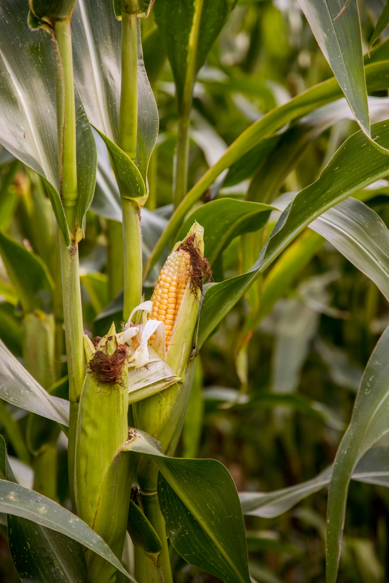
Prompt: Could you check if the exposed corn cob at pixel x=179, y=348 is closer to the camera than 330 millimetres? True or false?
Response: false

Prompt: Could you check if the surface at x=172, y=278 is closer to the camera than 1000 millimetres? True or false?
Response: true

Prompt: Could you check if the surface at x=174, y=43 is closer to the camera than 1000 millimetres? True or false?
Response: true

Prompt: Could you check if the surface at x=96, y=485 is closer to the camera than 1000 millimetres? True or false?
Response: true

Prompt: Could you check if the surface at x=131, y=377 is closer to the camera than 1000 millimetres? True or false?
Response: true

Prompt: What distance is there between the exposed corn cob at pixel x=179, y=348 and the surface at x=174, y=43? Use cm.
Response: 41.3

